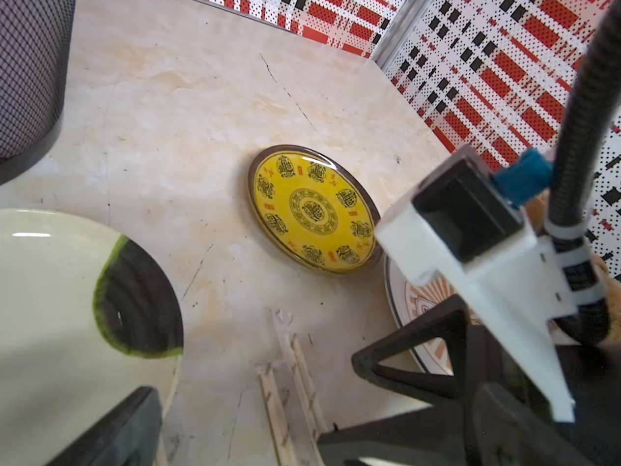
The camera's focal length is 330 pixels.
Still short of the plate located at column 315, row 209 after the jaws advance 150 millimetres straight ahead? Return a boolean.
True
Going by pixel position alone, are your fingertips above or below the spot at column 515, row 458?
Above
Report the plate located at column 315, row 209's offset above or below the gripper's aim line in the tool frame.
59 millimetres down
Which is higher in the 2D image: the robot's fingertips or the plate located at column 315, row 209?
The plate located at column 315, row 209
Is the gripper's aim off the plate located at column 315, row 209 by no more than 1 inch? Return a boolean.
False
